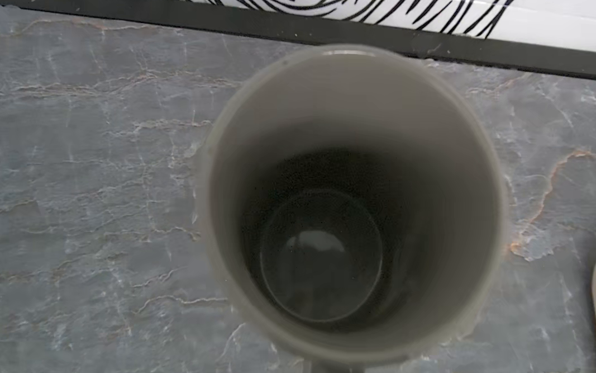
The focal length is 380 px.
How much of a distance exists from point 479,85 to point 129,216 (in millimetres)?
224

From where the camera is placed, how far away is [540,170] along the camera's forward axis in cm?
22.1

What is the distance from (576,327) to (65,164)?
29.2 cm

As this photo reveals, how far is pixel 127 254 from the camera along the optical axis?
203mm

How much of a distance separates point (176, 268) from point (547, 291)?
0.205 meters

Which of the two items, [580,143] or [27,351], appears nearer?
[27,351]

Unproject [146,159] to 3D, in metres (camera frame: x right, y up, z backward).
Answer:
(-0.081, 0.014, -0.217)

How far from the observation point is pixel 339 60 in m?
0.107

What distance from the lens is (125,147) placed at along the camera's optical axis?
0.718 ft

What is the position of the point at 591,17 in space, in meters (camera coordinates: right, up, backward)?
(0.217, 0.117, -0.250)

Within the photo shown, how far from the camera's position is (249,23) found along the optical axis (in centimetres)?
26.5

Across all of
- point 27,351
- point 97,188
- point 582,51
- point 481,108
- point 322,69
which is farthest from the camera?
point 582,51

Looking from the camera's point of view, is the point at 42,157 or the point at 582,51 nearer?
the point at 42,157

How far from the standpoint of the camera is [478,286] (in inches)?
3.52

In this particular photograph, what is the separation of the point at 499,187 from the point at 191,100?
181 millimetres

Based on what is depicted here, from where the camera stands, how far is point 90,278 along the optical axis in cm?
19.9

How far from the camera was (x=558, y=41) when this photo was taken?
0.889 ft
